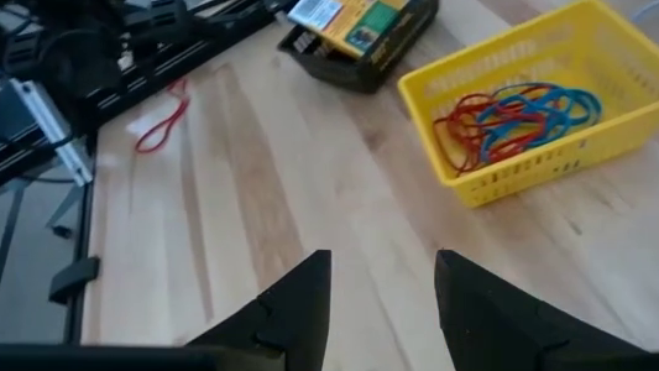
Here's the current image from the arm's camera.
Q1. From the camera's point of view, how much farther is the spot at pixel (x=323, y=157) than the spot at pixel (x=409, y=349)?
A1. 4.9 inches more distance.

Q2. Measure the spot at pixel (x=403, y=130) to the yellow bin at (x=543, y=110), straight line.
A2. 4.6 inches

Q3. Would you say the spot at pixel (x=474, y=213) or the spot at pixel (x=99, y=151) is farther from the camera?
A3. The spot at pixel (x=99, y=151), by depth.

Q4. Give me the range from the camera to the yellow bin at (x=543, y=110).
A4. Depth: 11.4 inches.

